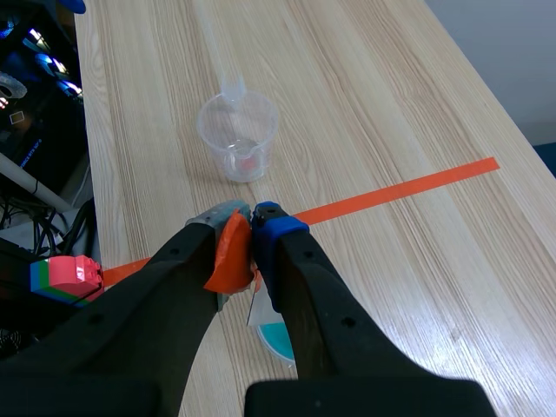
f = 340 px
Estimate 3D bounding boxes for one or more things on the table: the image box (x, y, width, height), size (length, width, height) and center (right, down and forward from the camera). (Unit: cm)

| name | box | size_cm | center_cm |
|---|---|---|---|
| clear plastic cup | [197, 90, 81, 92] | [13.0, 9.3, 8.9] | [-4.6, -10.4, 43.7] |

